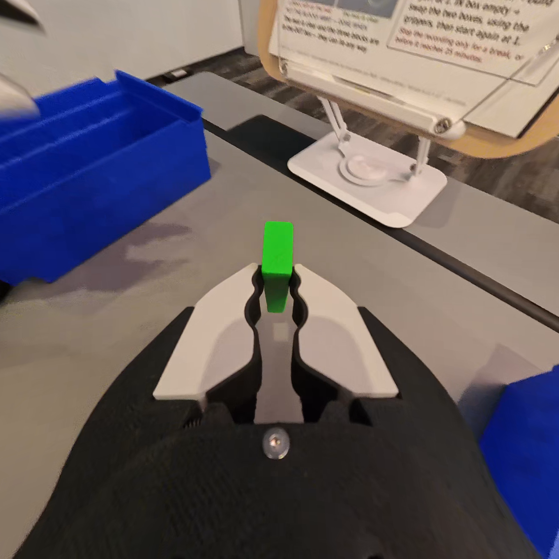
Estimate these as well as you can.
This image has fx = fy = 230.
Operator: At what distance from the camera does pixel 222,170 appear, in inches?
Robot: around 15.9 inches
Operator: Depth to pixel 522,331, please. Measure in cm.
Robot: around 25.2 centimetres
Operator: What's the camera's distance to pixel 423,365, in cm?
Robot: around 7.2 centimetres
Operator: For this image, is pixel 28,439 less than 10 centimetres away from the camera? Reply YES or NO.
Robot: NO
